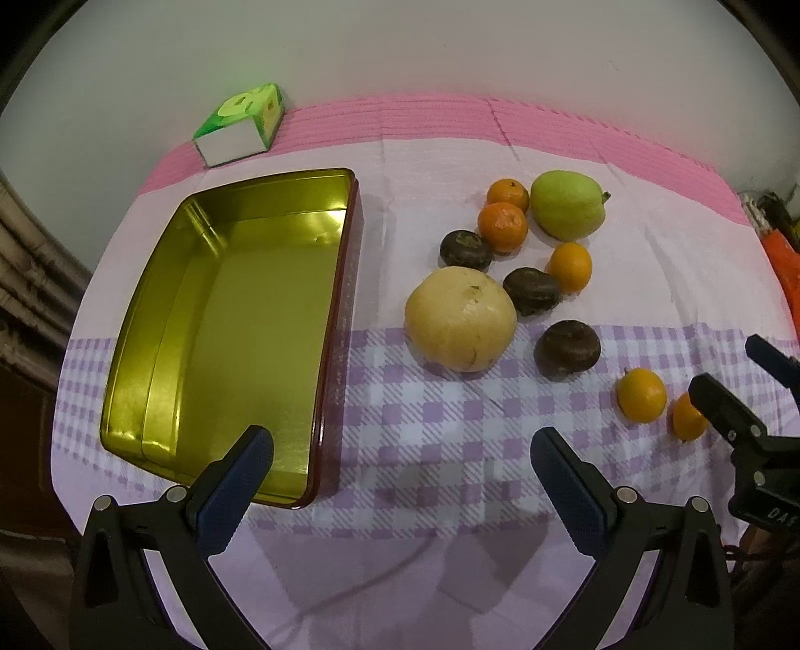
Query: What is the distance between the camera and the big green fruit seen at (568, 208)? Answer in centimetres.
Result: Approximately 19.4 cm.
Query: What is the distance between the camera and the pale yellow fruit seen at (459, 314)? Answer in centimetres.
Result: Approximately 15.9 cm.
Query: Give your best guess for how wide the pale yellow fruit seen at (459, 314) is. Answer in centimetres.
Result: Approximately 6.1 cm.
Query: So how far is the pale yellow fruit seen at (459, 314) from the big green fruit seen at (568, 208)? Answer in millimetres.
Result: Approximately 133 mm.
